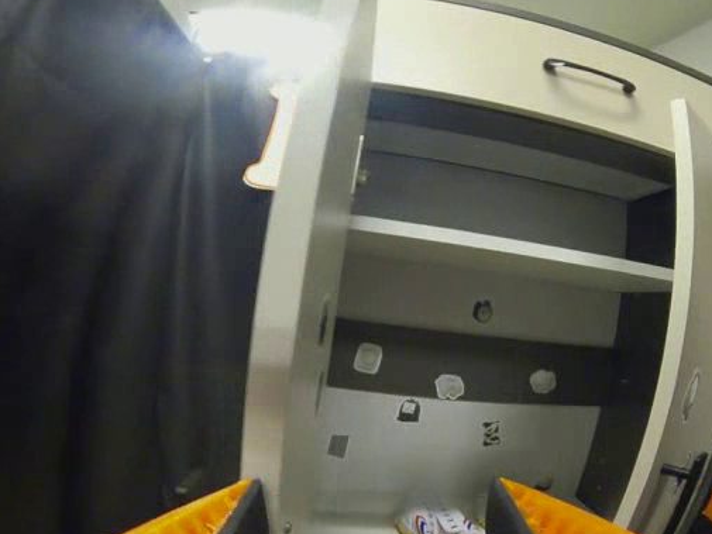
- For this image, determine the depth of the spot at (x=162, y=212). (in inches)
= 41.1
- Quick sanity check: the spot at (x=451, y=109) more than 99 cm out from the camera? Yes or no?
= No.
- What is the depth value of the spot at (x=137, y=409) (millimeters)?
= 953
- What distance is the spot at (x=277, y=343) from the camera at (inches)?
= 5.7
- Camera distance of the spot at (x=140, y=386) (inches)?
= 38.3
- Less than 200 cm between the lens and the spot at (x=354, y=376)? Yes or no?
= Yes.
